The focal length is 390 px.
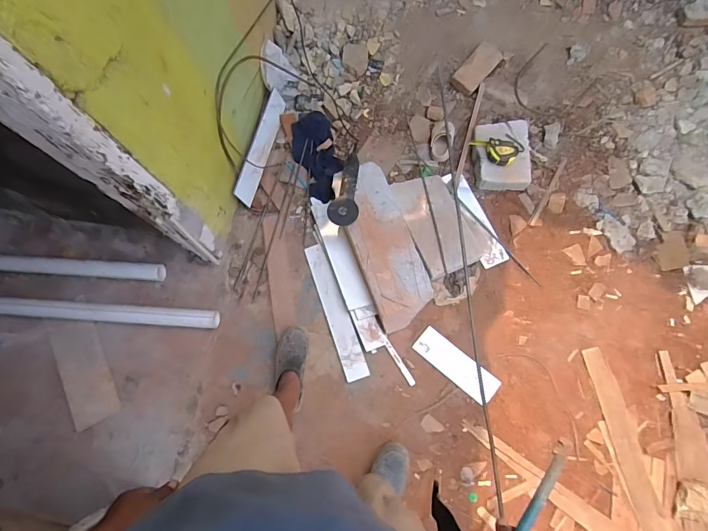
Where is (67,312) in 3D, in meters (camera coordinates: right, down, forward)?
(-0.992, 0.162, 1.349)

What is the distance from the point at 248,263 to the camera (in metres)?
1.42

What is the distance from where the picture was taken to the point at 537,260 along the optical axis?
138.6 cm

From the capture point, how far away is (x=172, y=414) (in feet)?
4.13

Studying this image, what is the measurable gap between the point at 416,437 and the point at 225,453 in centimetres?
75.2

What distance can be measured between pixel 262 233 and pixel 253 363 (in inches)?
18.35

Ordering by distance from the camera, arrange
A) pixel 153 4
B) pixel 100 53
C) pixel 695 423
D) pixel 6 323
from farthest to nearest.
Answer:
1. pixel 6 323
2. pixel 695 423
3. pixel 153 4
4. pixel 100 53

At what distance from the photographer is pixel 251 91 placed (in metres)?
1.43

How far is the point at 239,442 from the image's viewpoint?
25.82 inches

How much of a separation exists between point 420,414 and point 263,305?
0.64 m

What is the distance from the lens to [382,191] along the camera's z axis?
137.1cm

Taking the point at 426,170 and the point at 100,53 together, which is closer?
the point at 100,53

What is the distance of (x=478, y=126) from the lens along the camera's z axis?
1.47 meters

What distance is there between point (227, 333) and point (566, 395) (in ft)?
3.71

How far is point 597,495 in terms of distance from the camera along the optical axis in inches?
45.68

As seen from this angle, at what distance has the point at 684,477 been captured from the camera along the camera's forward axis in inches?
44.91

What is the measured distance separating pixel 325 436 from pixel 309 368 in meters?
0.22

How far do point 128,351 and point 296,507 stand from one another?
1.16 metres

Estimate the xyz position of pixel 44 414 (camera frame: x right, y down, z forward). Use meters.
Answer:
(-1.032, 0.496, 1.303)

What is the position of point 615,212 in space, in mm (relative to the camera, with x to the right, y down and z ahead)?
(980, -199, 1464)

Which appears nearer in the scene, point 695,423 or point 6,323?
point 695,423

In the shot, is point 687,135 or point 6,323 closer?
point 6,323

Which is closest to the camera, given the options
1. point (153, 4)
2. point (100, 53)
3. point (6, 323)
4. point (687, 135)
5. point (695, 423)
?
point (100, 53)
